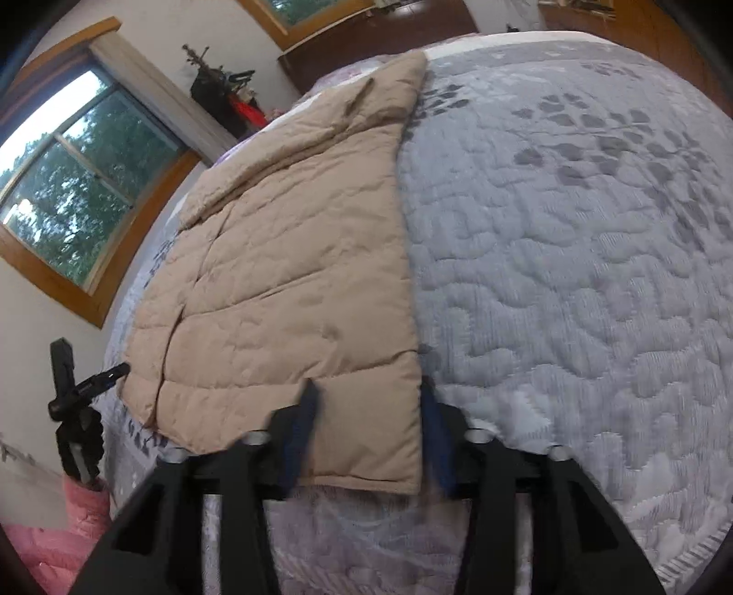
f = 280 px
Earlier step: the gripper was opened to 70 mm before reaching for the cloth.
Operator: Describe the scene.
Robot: A tan quilted garment lies partly folded on a bed with a pale grey quilted cover, with dark gripper jaws at the bottom of the view. On the left, a black-gloved hand with a pink sleeve holds another dark device near the garment. Wood-framed windows and some hanging items are in the background.
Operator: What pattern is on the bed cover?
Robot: Wavy quilting with dark leaf-like prints
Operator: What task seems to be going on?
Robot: Someone seems to be folding a garment on a bed using hand-held grippers.
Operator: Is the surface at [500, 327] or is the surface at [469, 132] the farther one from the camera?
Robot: It's the surface at [469, 132].
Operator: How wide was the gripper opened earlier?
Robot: The gripper was opened to 70 mm.
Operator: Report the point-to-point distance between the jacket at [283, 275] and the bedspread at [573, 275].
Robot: About 17.1 cm.
